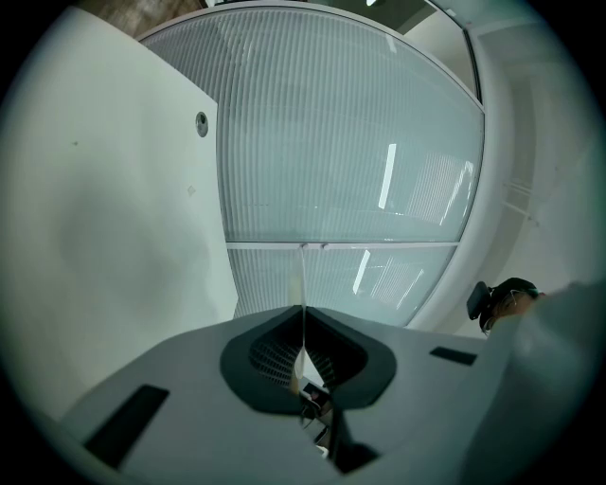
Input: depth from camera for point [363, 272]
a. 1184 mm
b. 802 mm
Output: b
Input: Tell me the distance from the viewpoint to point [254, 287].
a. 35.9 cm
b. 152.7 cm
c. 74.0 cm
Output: c
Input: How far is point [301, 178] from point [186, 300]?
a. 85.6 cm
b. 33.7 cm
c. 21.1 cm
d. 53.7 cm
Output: d
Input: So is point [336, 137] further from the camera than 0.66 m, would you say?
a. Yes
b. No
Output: b
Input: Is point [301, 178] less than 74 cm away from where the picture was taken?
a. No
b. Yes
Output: b
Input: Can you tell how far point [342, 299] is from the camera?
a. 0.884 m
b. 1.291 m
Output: a
